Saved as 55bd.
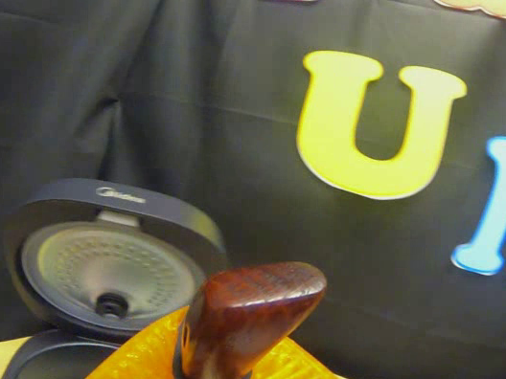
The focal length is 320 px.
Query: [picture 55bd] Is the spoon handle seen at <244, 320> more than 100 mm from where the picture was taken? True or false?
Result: False
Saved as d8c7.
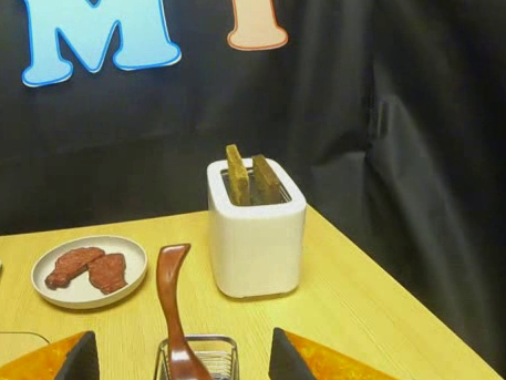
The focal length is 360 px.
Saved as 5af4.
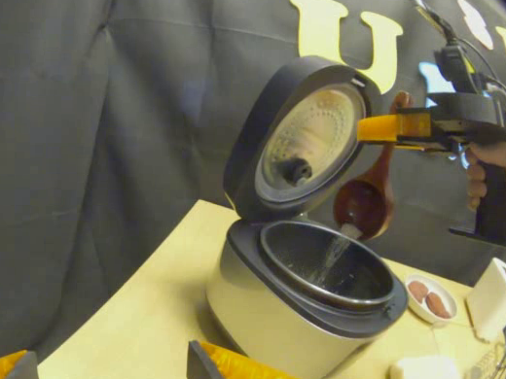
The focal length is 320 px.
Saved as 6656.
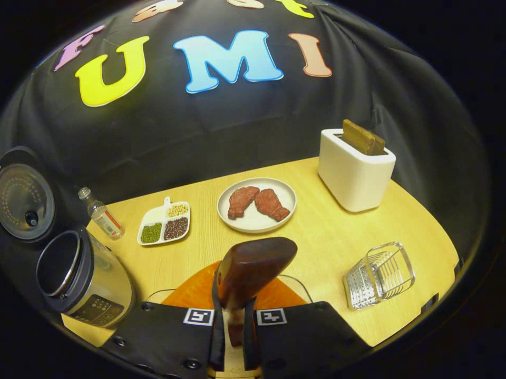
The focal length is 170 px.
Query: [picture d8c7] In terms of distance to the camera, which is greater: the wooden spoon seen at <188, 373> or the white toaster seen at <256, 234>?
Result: white toaster
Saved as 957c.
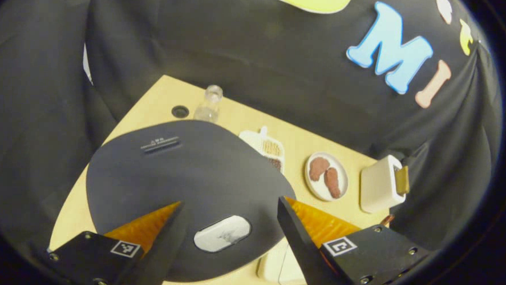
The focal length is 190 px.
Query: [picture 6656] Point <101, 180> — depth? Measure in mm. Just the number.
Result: 495
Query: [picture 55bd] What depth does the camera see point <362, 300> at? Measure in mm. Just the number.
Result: 613
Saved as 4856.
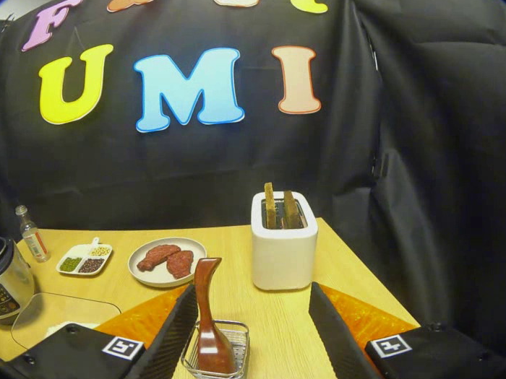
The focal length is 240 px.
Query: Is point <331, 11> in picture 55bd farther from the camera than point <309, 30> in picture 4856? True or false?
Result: False
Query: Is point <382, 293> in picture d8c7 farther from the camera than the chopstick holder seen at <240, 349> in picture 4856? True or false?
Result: True
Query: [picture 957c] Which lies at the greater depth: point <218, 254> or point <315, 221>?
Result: point <218, 254>
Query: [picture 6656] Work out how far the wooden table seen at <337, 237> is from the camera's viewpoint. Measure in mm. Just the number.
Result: 329
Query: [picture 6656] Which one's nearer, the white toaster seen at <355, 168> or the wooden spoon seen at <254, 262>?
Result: wooden spoon
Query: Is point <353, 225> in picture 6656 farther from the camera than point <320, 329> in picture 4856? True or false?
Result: True
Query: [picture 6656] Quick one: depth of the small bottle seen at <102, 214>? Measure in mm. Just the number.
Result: 325
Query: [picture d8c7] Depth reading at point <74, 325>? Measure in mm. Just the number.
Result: 432
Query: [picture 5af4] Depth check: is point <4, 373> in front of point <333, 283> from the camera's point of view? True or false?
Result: True
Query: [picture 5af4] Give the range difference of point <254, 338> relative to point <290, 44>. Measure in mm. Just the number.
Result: -454
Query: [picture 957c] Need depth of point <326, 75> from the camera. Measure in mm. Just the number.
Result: 576
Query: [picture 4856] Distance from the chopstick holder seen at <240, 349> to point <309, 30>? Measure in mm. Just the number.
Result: 1157
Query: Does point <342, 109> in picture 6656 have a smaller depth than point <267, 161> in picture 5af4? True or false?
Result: False
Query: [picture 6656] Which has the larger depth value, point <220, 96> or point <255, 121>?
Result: point <255, 121>
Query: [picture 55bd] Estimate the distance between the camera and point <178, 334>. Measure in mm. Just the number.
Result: 108
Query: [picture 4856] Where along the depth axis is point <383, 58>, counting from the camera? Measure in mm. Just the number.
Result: 698
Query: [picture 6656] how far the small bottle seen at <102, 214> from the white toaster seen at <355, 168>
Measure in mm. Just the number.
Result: 654
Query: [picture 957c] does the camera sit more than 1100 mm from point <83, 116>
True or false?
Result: False
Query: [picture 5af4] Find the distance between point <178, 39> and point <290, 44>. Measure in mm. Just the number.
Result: 321
